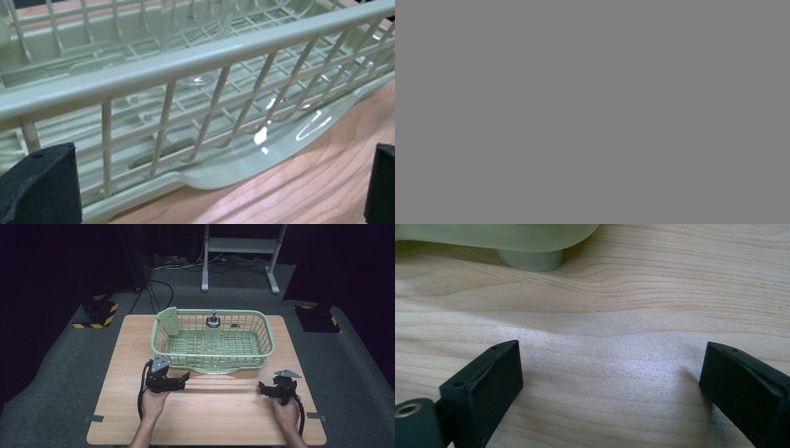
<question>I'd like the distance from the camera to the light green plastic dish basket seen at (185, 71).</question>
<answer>The z-distance from the camera to the light green plastic dish basket seen at (185, 71) is 0.133 meters.</answer>
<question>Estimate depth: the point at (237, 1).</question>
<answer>Relative to the camera, the point at (237, 1) sits at a depth of 0.420 meters.</answer>
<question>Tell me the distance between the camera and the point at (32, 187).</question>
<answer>From where the picture was taken, the point at (32, 187) is about 0.070 meters away.</answer>
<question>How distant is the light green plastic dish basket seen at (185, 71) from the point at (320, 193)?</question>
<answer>The real-world distance between the point at (320, 193) and the light green plastic dish basket seen at (185, 71) is approximately 0.202 meters.</answer>
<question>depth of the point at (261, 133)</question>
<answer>The point at (261, 133) appears at a camera distance of 0.314 meters.</answer>
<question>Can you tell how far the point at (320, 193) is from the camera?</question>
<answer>From the viewpoint of this photo, the point at (320, 193) is 0.282 meters away.</answer>
